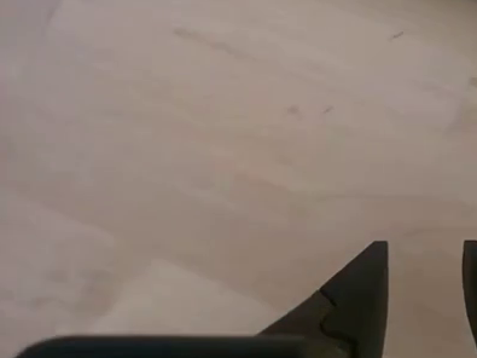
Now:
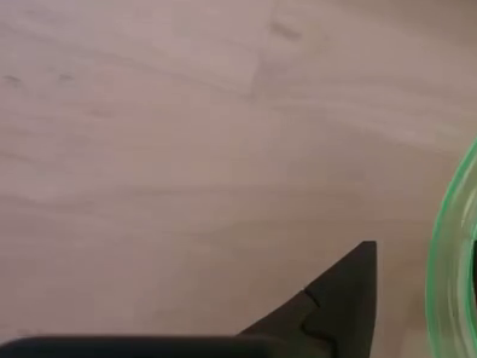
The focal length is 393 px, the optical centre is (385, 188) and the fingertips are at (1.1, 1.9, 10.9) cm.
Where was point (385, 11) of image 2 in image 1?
out of view
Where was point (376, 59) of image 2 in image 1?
out of view
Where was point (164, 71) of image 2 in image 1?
[390, 109]
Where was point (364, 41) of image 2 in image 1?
out of view
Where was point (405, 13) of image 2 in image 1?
out of view
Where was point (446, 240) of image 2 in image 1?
out of view
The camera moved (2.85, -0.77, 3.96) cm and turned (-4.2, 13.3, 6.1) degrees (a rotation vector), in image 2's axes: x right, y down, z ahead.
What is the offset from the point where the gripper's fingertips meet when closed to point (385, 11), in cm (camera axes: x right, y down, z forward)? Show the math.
Match in image 1: out of view, so can't triangulate
Estimated depth ≈ 13.0 cm
Right of the camera = (x - centre x) · depth / focal length = (385 - 385) · 13.0 / 393 = 0.0 cm
Down from the camera = (y - centre y) · depth / focal length = (11 - 188) · 13.0 / 393 = -5.9 cm
From the fingertips = (right, down, depth) - fingertips = (0.0, -5.9, 13.0) - (1.1, 1.9, 10.9) = (-1.1, -7.8, 2.1) cm
Between the fingers? no
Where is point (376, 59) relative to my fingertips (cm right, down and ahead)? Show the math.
Match in image 1: out of view, so can't triangulate
Estimated depth ≈ 12.9 cm
Right of the camera = (x - centre x) · depth / focal length = (376 - 385) · 12.9 / 393 = -0.3 cm
Down from the camera = (y - centre y) · depth / focal length = (59 - 188) · 12.9 / 393 = -4.2 cm
From the fingertips = (right, down, depth) - fingertips = (-0.3, -4.2, 12.9) - (1.1, 1.9, 10.9) = (-1.4, -6.1, 2.0) cm
Between the fingers? no
